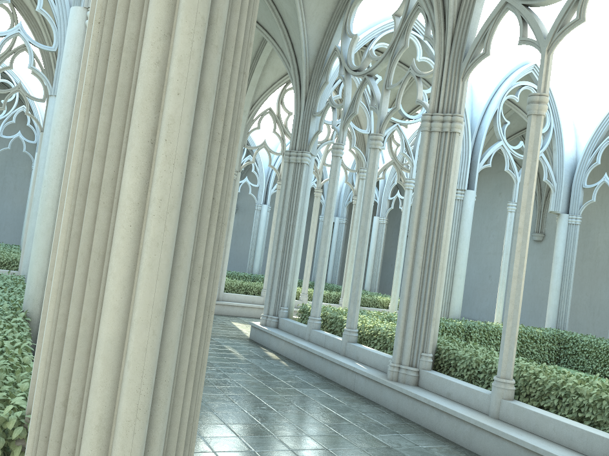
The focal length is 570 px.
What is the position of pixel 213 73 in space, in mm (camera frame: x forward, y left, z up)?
(2427, 385, 656)

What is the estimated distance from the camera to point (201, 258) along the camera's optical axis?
251 centimetres

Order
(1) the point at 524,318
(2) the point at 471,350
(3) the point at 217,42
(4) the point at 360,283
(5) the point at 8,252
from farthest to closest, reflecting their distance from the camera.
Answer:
(1) the point at 524,318, (5) the point at 8,252, (4) the point at 360,283, (2) the point at 471,350, (3) the point at 217,42

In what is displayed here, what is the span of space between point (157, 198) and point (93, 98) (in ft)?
1.74

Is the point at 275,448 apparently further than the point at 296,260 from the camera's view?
No

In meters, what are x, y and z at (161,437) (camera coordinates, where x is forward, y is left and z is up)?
(2.35, 0.59, -0.86)

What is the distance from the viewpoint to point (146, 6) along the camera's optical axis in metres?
2.36

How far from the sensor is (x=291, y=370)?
9.34 m

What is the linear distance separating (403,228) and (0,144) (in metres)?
19.7

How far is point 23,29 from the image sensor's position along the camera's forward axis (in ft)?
32.2

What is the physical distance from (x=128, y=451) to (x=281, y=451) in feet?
11.2

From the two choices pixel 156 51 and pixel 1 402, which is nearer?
pixel 156 51

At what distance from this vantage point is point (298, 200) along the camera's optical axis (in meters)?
11.9

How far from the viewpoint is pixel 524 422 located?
6.04 m

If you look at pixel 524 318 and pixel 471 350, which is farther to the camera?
pixel 524 318

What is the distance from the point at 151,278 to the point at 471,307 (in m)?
23.9

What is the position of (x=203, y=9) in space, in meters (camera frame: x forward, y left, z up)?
(2.31, 0.41, 0.88)

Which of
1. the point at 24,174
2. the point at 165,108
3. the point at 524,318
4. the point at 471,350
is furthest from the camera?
the point at 24,174

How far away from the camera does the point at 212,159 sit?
8.28 ft

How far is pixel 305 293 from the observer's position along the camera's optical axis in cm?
1743

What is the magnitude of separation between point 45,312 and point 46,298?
64 millimetres

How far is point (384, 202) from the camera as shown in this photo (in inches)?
947

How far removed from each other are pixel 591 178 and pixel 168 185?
21.1 metres
